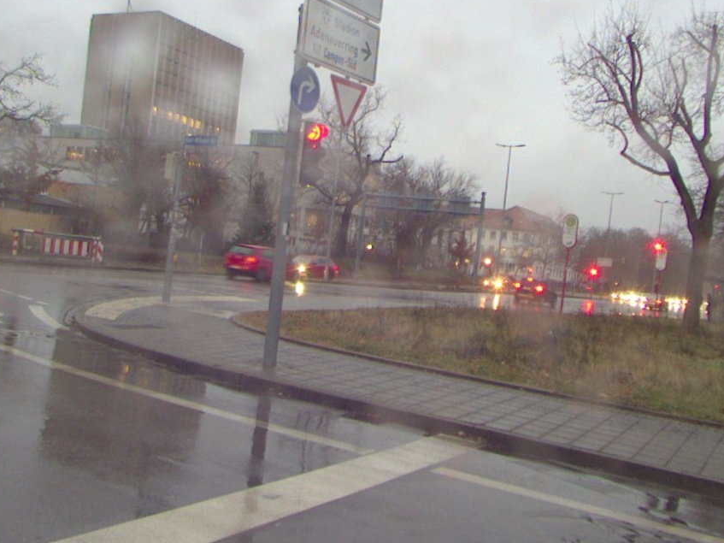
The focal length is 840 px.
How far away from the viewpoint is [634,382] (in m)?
12.4

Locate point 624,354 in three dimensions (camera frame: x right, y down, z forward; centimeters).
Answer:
(449, 137, 1486)

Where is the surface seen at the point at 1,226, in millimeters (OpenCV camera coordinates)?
(-28980, -3512, 65865)

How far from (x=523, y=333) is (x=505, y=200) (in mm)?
58592

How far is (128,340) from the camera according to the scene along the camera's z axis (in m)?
12.1

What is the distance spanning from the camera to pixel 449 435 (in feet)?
28.4

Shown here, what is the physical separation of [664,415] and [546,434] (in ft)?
8.61

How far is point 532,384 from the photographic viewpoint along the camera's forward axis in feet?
38.7

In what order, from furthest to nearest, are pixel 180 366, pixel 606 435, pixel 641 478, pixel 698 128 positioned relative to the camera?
pixel 698 128, pixel 180 366, pixel 606 435, pixel 641 478

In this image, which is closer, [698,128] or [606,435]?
[606,435]

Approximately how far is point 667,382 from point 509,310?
9765 millimetres

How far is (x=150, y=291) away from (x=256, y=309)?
3558mm

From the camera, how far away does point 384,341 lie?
1429cm

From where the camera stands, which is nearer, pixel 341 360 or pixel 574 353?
pixel 341 360

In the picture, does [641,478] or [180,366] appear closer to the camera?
[641,478]

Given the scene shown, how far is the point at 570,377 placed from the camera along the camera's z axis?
41.6 ft

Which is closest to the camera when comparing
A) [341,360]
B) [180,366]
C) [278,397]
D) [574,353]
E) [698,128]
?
[278,397]

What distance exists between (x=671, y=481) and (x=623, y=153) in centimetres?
2145

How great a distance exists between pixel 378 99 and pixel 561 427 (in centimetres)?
493

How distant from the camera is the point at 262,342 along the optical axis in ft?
43.9

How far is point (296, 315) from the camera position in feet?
55.8

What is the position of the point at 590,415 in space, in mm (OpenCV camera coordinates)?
(2739, 1669, 10419)

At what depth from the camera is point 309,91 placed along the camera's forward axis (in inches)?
437
